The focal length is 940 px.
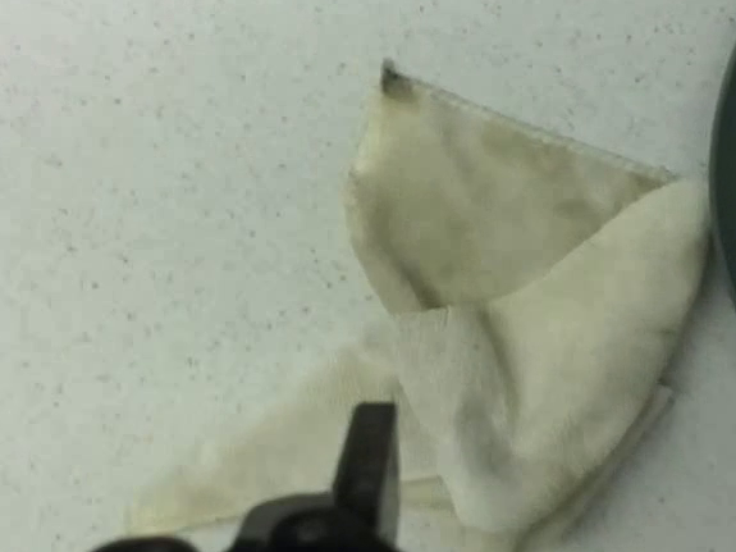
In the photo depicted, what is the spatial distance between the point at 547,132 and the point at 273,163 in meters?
0.11

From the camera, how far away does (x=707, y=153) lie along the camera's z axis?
363 mm

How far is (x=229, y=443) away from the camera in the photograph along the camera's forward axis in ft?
1.26

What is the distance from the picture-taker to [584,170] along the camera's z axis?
0.37 meters

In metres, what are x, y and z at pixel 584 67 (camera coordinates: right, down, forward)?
(0.084, -0.081, 0.361)

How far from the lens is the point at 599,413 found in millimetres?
353

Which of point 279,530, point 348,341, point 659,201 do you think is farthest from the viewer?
point 348,341

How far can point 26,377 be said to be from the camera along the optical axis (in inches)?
16.36

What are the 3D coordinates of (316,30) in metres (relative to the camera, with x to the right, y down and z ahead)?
(-0.019, -0.094, 0.370)

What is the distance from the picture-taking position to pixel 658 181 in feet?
1.19

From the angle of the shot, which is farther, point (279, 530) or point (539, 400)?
point (539, 400)

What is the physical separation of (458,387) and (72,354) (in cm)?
16.9

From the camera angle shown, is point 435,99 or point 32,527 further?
point 32,527

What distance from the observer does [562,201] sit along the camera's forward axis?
370 millimetres

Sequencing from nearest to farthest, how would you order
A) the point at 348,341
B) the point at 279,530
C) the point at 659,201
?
1. the point at 279,530
2. the point at 659,201
3. the point at 348,341

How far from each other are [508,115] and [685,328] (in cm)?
11.4

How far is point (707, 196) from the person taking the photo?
34.4cm

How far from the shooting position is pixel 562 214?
37.2 centimetres

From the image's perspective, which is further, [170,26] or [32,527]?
[32,527]

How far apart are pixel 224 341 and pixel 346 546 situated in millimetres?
296

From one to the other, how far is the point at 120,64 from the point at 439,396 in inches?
7.05

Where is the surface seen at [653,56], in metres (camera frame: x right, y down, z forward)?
(0.110, -0.085, 0.357)

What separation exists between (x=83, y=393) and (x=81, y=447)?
0.03m
